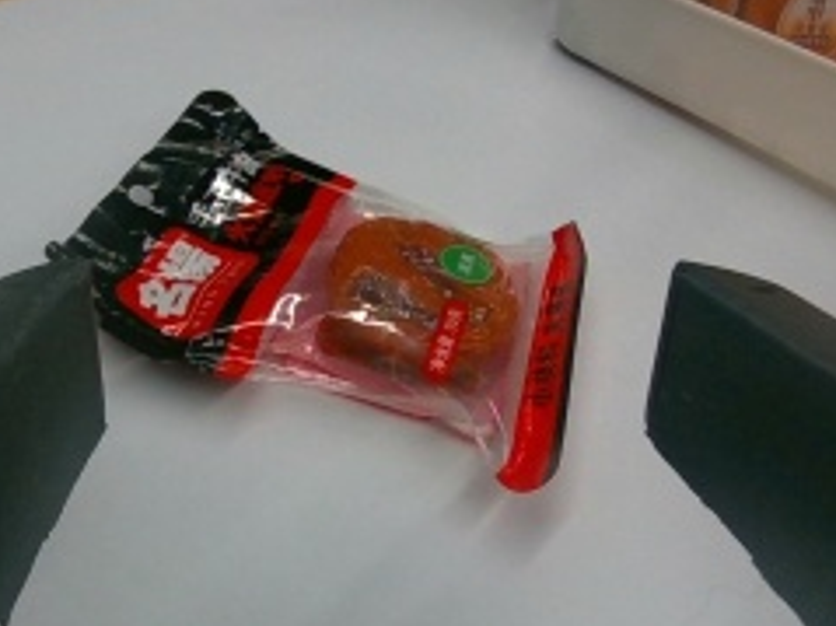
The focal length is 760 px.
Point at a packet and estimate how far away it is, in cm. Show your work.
Pixel: (285, 278)
Opposite edges: (109, 195), (573, 371)
Size in the image = sqrt((573 - 109)**2 + (371 - 195)**2) = 496 px
True size ~ 15.1 cm
Depth = focal length * true size / size in the image = 760 * 15.1 / 496 = 23.1 cm
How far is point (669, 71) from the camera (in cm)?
35.4
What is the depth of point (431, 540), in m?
0.193
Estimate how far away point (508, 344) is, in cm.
22.5
